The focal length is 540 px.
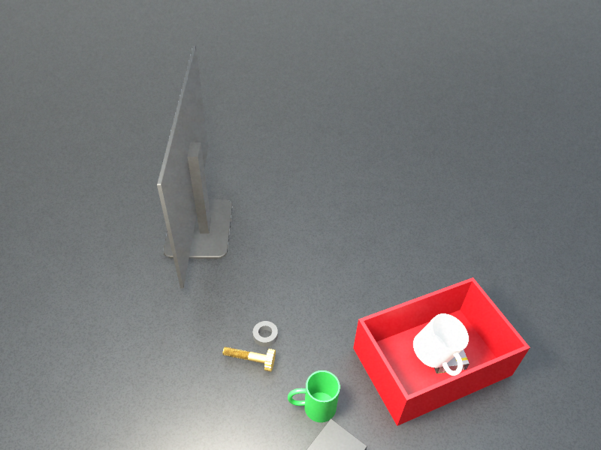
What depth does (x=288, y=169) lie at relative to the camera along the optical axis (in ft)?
5.516

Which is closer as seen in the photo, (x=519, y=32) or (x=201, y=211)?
(x=201, y=211)

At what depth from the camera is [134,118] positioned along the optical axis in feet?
6.048

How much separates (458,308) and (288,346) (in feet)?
1.408

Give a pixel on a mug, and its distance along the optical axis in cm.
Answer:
(320, 391), 116.5 cm

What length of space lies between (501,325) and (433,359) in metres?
0.174

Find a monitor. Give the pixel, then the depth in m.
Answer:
(191,184), 1.340 m

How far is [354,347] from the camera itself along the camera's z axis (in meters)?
1.243

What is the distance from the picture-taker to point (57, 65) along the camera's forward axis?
2.062 m

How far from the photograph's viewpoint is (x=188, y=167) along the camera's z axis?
51.45 inches

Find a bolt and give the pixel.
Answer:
(252,356)

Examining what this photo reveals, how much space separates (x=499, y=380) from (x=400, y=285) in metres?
0.323

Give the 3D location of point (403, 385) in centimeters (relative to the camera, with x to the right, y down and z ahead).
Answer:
(22.7, 35.5, 118.6)

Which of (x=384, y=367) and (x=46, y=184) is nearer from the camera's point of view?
(x=384, y=367)

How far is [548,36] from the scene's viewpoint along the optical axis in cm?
232.7

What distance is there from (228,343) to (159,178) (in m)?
0.437

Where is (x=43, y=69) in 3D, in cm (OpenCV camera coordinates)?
(-97.5, -59.0, 204.1)

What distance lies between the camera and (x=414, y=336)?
4.178 feet

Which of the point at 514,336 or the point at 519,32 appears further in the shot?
the point at 519,32

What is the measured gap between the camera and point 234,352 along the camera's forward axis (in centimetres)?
119.8
